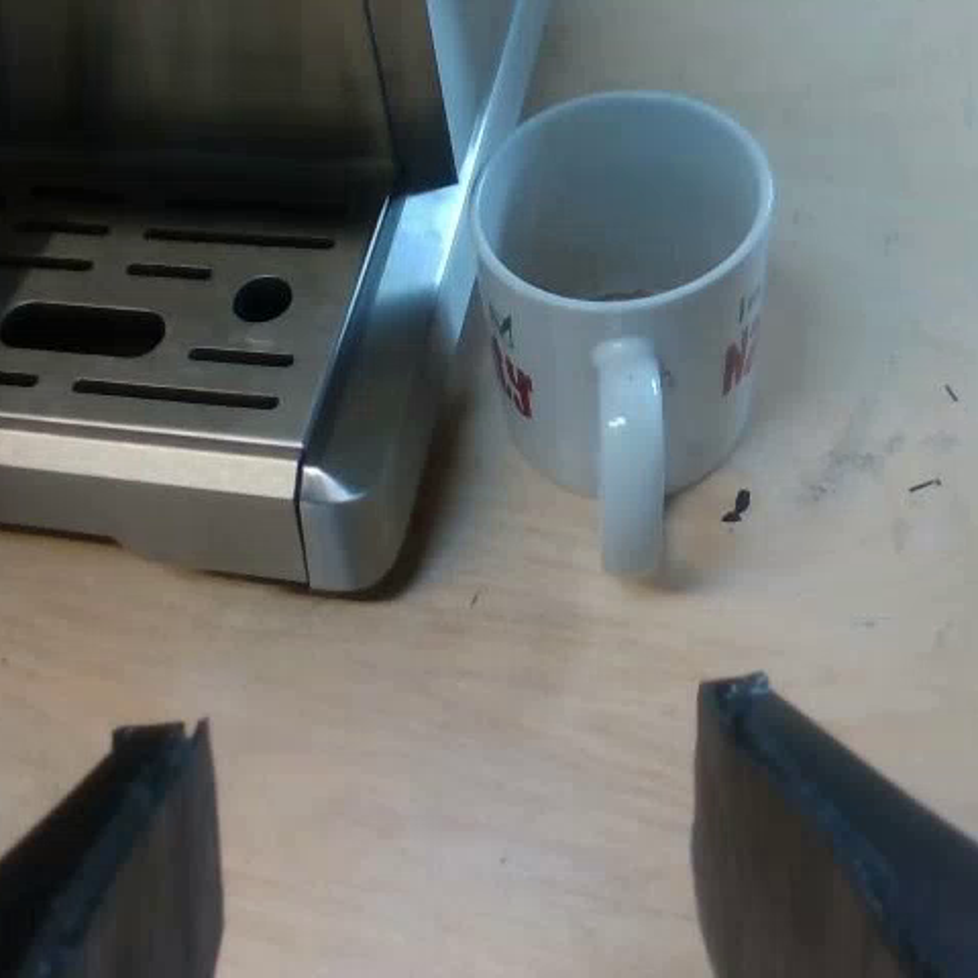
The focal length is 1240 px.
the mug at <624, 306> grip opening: 0.07 m
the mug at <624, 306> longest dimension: 0.14 m
